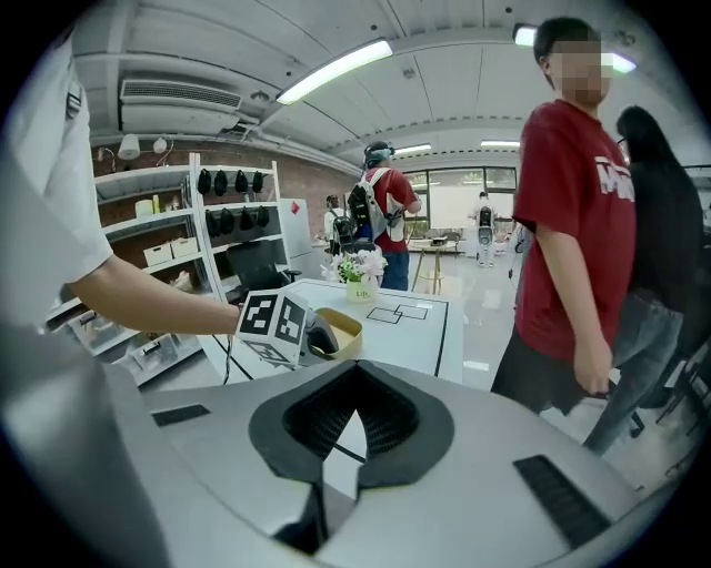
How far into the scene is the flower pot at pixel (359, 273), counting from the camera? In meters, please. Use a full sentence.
The flower pot at pixel (359, 273) has a depth from the camera of 0.547 m.
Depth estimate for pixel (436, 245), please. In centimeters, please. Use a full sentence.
Pixel (436, 245) has a depth from the camera of 202.5 cm.
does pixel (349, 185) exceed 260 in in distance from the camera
no
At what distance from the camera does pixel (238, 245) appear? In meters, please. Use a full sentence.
From the viewpoint of this photo, pixel (238, 245) is 1.579 m away.
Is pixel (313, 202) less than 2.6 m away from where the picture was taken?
no
